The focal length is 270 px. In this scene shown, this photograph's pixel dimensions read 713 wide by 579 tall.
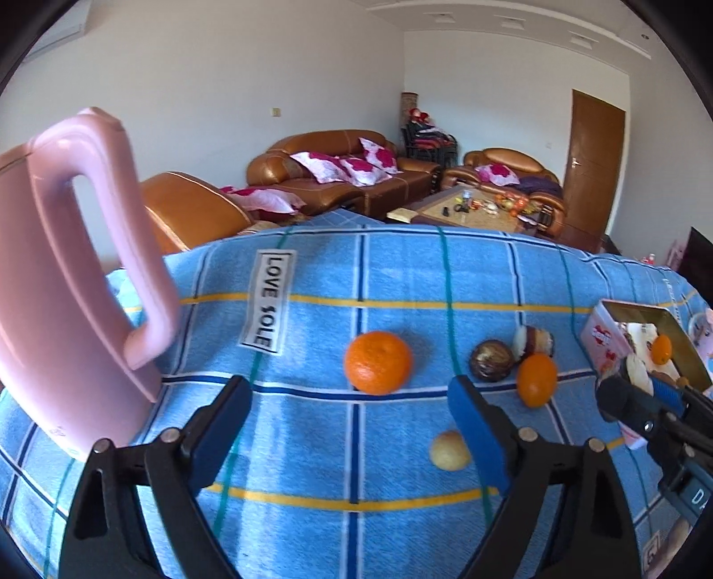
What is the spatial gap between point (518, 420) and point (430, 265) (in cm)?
15.5

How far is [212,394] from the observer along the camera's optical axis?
17.3 centimetres

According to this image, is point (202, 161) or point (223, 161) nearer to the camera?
point (202, 161)

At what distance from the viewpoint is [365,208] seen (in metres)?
1.997

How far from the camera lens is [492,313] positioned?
227 millimetres

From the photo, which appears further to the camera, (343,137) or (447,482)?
(343,137)

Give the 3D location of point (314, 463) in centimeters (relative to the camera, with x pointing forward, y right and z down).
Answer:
(14.1, -2.0, 9.4)

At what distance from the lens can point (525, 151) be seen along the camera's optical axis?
283.2 centimetres

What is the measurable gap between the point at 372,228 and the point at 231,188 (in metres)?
1.582

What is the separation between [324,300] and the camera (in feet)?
0.746

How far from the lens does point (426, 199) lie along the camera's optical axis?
1657mm

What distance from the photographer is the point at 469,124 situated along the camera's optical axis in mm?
3083

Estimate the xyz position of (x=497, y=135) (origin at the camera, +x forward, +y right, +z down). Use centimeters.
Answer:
(294.3, 216.3, -245.3)

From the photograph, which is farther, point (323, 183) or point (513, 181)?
point (513, 181)

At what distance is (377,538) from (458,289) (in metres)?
0.207

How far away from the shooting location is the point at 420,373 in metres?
0.199

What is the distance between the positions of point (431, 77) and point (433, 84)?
143 millimetres

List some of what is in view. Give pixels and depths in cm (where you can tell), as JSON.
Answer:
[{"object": "lone orange", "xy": [378, 363], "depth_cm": 17.0}, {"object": "pink kettle", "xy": [67, 290]}]
